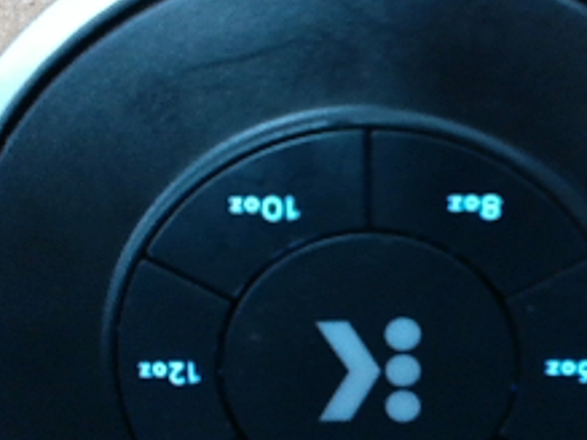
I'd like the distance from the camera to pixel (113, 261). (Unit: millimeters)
106mm

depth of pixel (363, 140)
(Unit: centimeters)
9.8cm

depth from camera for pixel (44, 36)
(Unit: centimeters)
9.8cm

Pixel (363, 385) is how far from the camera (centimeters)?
10.9cm

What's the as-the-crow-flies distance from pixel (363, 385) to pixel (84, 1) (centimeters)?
5.9cm

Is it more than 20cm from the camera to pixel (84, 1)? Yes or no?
no

